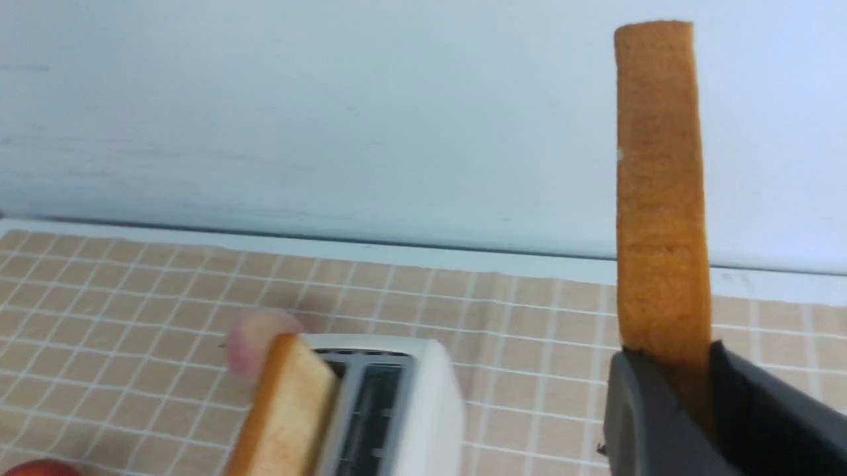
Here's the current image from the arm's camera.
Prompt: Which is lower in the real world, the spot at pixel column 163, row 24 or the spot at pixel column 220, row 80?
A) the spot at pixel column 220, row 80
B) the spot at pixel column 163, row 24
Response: A

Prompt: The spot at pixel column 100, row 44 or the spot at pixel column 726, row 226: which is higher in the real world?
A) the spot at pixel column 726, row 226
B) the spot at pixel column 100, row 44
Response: B

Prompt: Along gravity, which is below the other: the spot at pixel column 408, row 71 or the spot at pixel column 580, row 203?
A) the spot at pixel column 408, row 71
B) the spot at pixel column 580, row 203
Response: B

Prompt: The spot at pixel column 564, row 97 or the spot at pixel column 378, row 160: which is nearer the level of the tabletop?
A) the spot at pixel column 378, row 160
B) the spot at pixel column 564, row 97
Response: A

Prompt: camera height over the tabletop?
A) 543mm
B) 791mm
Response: A

